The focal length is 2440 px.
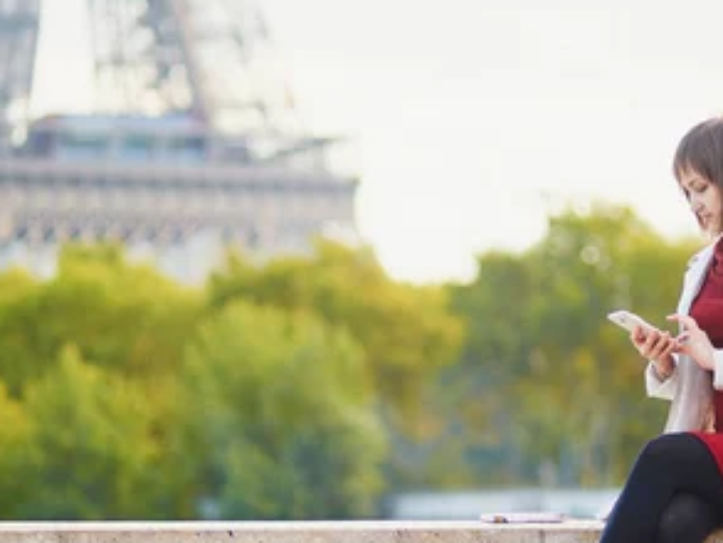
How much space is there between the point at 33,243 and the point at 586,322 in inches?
962

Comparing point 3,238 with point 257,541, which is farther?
point 3,238

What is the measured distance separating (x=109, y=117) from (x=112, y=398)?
29.2 metres

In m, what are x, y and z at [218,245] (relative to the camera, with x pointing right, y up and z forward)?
(-4.57, 0.83, 78.31)

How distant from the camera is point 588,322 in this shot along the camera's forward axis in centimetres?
5904

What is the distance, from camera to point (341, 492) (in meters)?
51.8

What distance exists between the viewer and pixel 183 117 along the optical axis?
78900 mm

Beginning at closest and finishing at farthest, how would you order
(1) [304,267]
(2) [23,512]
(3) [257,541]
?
(3) [257,541] < (2) [23,512] < (1) [304,267]

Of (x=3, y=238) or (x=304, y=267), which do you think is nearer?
(x=304, y=267)

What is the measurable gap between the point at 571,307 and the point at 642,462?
52016 millimetres

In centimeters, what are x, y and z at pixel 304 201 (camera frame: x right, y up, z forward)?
(-180, 223, 7769)

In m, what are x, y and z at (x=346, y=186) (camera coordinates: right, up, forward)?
(-0.47, 2.70, 77.53)

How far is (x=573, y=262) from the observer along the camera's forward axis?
5935 cm

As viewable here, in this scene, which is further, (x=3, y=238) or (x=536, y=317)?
(x=3, y=238)

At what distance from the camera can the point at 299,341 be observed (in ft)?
176

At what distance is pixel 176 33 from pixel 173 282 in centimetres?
1688

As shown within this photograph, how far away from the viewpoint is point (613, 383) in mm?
60375

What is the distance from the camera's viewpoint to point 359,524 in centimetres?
722

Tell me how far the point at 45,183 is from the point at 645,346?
7093 centimetres

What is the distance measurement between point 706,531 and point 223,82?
7384 cm

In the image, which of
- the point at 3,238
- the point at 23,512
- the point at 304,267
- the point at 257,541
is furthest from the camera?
the point at 3,238

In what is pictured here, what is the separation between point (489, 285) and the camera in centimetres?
6221

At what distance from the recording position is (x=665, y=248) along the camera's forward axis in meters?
59.0
